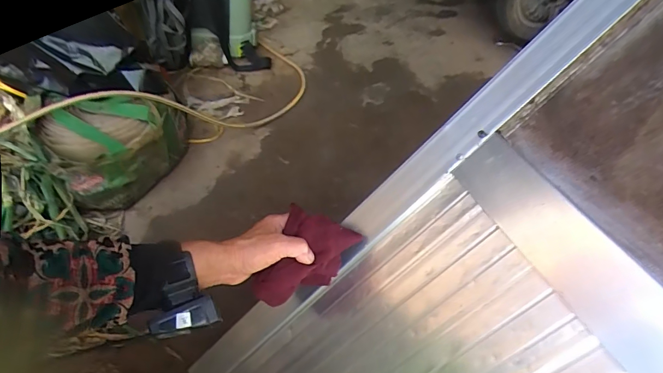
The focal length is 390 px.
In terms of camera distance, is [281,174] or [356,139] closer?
[281,174]

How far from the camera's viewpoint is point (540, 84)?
1.390 feet

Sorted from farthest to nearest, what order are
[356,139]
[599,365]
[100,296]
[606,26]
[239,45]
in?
1. [239,45]
2. [356,139]
3. [606,26]
4. [100,296]
5. [599,365]

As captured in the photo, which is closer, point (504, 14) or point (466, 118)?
point (466, 118)

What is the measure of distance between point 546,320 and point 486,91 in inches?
9.98

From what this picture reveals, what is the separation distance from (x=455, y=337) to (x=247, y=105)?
87.3 cm

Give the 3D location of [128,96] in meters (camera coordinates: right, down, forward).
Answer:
(-0.410, -0.181, 0.792)

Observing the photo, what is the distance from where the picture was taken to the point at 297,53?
1.331 metres

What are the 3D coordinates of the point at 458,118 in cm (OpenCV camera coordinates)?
(15.1, -8.1, 46.8)

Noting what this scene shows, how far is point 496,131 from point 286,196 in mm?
552

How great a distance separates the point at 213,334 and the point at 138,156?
1.227 ft

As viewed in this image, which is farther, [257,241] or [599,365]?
[257,241]

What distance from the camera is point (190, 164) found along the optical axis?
96.8 cm

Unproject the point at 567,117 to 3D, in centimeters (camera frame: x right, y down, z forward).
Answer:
(24.6, -7.2, 41.0)

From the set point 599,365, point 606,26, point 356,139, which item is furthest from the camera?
point 356,139

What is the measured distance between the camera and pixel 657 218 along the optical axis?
1.124 feet

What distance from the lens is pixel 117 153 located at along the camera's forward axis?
2.438 ft

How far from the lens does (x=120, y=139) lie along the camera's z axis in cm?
77.0

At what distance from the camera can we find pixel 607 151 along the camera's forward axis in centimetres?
38.0

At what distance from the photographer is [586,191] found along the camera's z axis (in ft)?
1.248

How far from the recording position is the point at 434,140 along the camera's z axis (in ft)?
1.585

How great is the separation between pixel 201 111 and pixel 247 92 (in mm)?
139

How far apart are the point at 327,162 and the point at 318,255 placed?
53.3 cm
